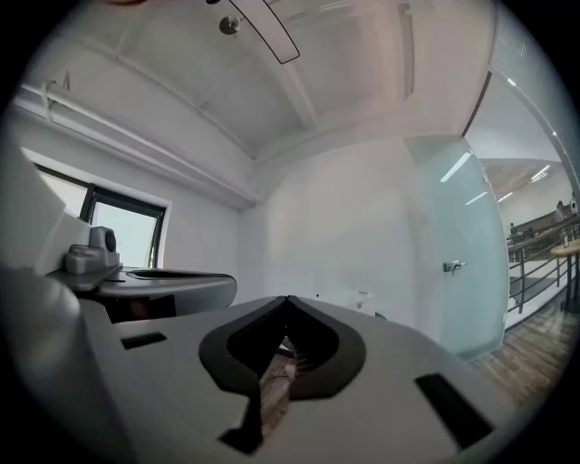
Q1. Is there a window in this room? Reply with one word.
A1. Yes

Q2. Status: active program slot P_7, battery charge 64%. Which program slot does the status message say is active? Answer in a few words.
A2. Program slot P_7

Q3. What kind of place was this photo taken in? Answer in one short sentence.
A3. It was taken in a white-walled indoor room with a glass door.

Q4. Give the 3D distance separating point <365, 294> and the point seen at <362, 300>.
A4. 0.18 meters

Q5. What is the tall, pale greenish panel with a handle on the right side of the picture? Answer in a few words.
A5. A frosted glass door

Q6. How much distance lies between point <256, 278> and point <324, 244>, point to point?
A6. 1.05 meters

